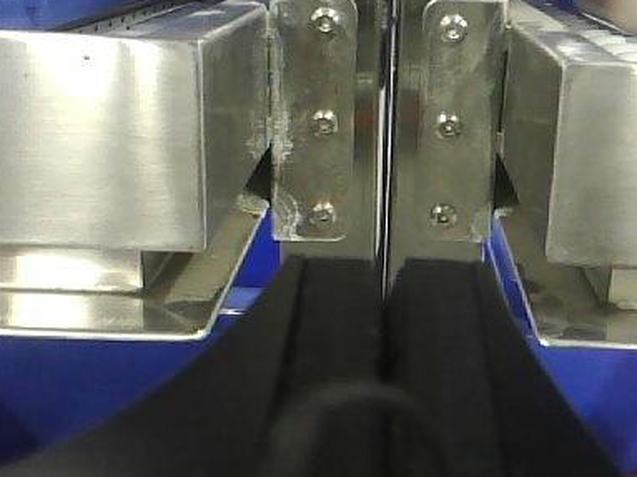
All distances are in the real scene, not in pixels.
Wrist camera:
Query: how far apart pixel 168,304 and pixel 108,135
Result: 67 millimeters
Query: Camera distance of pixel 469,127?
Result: 374 millimeters
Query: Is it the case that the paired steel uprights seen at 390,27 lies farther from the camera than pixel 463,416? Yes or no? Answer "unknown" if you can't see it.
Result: yes
